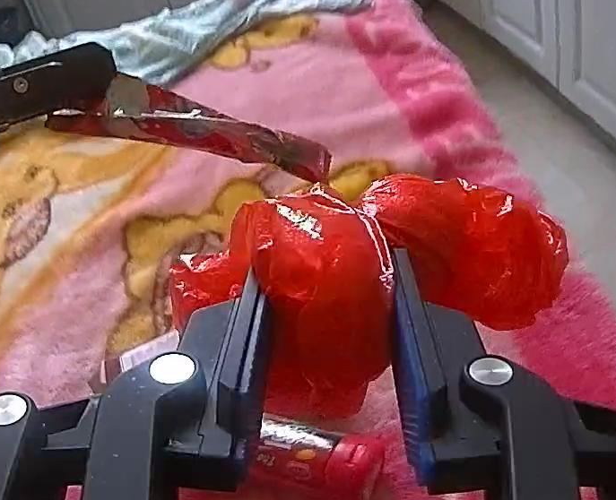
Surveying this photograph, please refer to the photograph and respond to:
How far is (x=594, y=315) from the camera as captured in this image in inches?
10.12

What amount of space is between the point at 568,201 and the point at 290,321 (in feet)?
3.54

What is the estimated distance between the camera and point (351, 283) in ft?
0.34

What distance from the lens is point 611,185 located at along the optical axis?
3.344 ft

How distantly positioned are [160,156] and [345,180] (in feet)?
0.59

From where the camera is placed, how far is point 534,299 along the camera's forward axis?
0.14 meters

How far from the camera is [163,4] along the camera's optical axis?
1568 millimetres

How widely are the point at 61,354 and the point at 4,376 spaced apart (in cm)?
4.8

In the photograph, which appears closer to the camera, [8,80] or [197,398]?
[197,398]

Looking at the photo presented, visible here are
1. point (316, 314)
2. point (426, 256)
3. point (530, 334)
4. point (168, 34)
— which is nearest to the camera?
point (316, 314)

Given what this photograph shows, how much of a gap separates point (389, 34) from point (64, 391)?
421mm

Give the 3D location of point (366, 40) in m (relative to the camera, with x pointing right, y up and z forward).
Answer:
(0.057, 0.204, 0.509)

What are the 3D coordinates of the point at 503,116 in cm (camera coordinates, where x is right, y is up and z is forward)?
(48.4, 31.7, 127.1)

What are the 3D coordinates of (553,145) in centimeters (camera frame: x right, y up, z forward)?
(56.0, 22.0, 115.1)

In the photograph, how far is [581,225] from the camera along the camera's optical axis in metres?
0.99

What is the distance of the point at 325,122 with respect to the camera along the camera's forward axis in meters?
0.43

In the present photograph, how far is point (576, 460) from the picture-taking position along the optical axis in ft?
0.22

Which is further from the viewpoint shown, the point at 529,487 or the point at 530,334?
the point at 530,334

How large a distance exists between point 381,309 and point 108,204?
0.37 meters

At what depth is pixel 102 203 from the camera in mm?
432

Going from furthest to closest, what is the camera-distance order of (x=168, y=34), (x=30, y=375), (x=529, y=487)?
(x=168, y=34), (x=30, y=375), (x=529, y=487)

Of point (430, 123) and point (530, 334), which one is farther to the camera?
point (430, 123)

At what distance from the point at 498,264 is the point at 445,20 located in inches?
68.34
